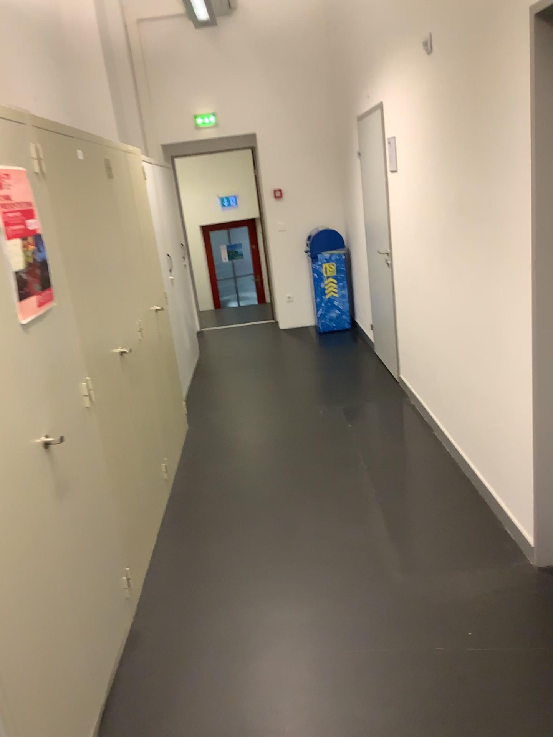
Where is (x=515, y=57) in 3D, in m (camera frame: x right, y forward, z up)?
(0.78, 2.00, 0.99)

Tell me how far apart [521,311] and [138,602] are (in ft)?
6.13

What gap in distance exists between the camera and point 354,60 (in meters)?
4.71

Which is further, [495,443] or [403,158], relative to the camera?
[403,158]

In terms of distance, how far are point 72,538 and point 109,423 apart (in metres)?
0.67

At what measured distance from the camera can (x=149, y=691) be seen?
2047 millimetres

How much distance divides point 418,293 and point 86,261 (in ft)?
6.81

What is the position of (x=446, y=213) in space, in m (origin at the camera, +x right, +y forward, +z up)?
(0.82, 2.94, 0.71)

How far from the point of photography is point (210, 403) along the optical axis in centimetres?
469

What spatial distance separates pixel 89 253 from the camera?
8.30ft

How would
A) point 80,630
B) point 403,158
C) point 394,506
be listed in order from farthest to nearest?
point 403,158, point 394,506, point 80,630

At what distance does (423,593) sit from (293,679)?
63 cm

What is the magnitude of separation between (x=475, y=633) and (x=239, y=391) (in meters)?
3.01

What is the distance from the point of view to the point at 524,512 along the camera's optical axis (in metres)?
2.40

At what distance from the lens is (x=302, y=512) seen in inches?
120

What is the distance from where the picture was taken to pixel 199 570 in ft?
8.76

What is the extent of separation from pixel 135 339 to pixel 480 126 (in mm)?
1917

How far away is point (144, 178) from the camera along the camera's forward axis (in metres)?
4.33

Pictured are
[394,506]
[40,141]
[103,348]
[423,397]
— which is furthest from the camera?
[423,397]

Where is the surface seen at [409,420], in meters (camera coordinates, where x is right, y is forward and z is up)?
(0.87, 3.98, -0.39)

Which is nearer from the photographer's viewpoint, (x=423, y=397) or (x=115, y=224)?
(x=115, y=224)

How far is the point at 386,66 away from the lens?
3.72 m

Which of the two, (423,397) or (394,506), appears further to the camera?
(423,397)
